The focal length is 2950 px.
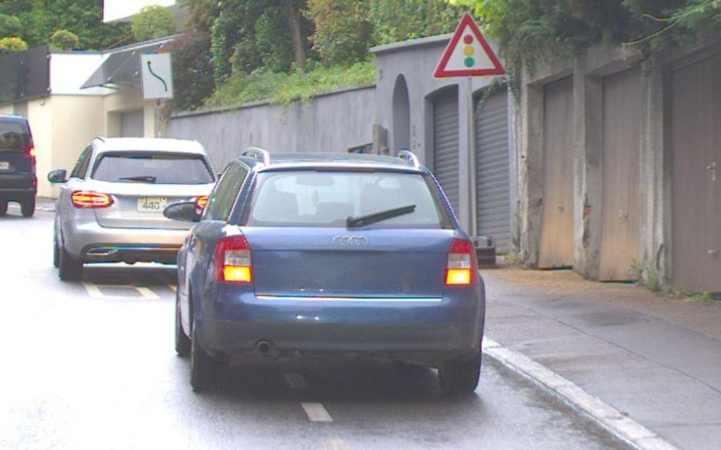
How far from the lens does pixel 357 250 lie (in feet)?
54.5

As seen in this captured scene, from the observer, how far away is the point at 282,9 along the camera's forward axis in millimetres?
56012

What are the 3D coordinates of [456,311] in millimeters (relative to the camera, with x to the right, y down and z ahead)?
(544, 490, 16710)

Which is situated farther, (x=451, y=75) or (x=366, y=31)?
(x=366, y=31)

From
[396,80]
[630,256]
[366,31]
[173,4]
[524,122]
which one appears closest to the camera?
[630,256]

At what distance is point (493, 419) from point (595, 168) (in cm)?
1513

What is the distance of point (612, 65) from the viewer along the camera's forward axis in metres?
29.9

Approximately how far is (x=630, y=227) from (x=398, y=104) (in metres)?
13.6

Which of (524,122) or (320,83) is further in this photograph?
(320,83)

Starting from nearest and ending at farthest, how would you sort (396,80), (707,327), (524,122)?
(707,327)
(524,122)
(396,80)

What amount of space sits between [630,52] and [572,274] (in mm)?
2539

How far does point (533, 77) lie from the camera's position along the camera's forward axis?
32975 mm

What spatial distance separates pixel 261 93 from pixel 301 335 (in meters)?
38.5

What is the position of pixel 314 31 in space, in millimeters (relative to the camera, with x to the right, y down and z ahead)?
(-845, -3535, 54317)

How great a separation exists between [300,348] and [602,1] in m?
8.73

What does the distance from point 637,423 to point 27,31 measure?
6460 cm

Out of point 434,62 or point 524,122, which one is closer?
point 524,122

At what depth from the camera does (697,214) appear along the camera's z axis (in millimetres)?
26489

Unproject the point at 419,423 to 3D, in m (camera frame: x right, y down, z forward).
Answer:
(0.32, 1.08, 16.13)

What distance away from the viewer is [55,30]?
8010 centimetres

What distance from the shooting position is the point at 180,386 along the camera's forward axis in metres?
17.9

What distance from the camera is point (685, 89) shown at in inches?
1051

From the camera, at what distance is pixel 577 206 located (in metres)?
32.2
